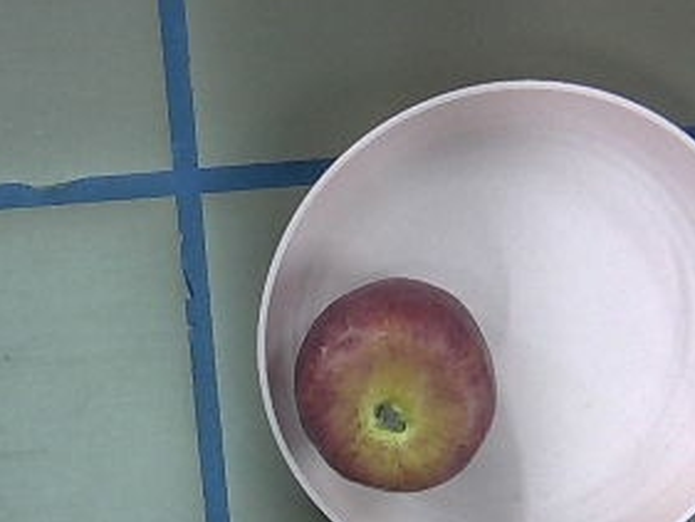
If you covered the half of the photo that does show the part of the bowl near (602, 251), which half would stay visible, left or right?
Left
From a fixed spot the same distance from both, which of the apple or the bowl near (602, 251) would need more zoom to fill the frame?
The apple
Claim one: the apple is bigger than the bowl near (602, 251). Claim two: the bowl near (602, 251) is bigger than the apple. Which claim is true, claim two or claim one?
Claim two
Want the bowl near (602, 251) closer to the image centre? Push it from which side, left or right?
Right
